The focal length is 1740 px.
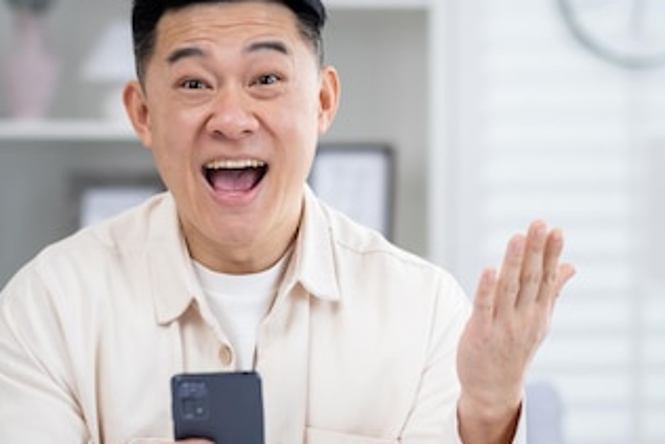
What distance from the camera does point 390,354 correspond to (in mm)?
1901

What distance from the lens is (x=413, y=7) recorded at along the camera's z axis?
394cm

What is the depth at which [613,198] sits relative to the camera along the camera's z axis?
4.08m

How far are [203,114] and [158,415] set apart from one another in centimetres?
32

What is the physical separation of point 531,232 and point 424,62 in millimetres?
2769

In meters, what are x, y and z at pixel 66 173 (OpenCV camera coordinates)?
(-0.63, -0.11, 4.16)

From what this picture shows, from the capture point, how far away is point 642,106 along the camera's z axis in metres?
4.10

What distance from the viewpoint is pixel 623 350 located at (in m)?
4.07

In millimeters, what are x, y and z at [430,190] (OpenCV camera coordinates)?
(221, -71, 3938)

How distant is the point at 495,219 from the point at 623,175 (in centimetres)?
32

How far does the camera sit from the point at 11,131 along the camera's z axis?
3.86 metres

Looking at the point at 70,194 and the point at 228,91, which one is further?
the point at 70,194

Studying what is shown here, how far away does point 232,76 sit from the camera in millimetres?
1854

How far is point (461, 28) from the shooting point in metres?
4.07

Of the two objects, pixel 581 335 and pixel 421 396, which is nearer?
pixel 421 396

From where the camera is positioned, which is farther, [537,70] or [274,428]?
[537,70]

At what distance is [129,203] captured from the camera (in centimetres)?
404

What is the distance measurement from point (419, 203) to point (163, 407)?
7.72 feet

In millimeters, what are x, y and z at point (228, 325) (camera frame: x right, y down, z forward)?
(-114, 113, 1915)

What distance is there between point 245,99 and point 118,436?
380 millimetres

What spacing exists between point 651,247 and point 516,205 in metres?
0.33
